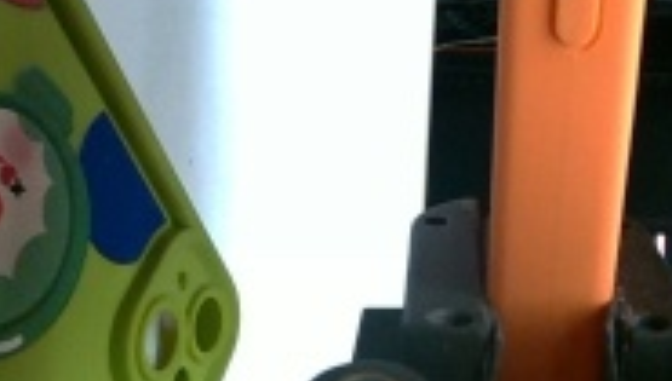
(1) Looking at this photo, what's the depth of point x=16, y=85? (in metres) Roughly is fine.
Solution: 0.13 m
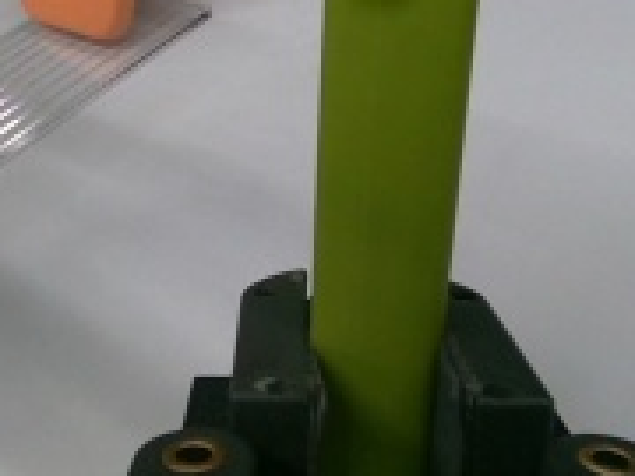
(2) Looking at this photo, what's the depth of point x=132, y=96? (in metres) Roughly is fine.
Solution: 0.33 m
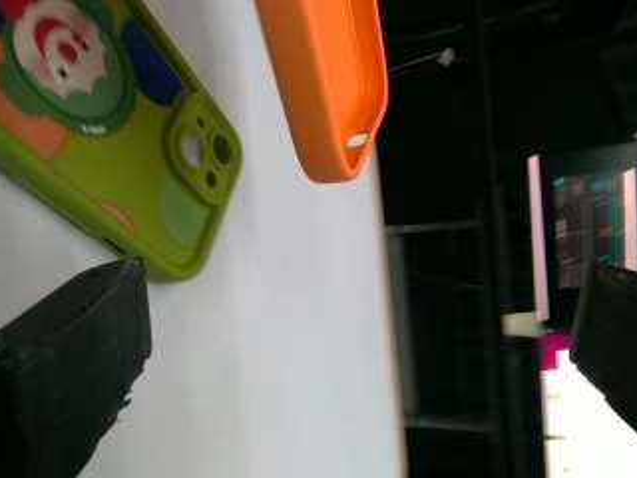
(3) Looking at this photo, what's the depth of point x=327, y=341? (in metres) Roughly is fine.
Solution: 0.30 m
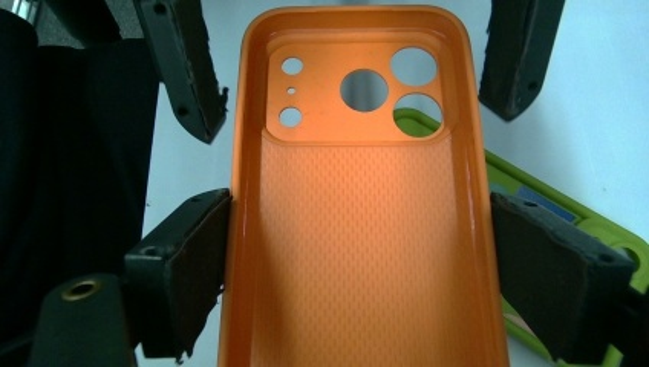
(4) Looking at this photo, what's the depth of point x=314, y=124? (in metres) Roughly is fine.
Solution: 0.10 m
